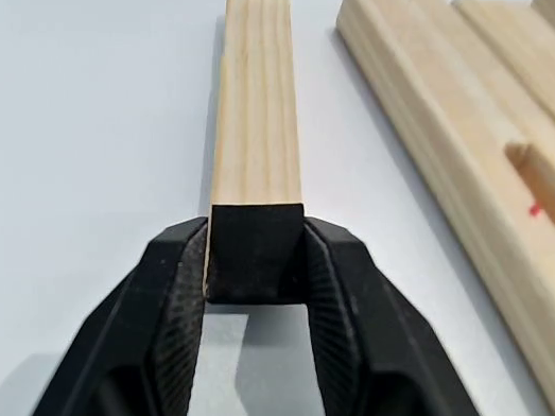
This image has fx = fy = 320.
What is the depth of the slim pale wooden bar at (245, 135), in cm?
10.9
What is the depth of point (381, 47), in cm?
13.8
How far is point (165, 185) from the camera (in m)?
0.125
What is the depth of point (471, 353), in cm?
9.6
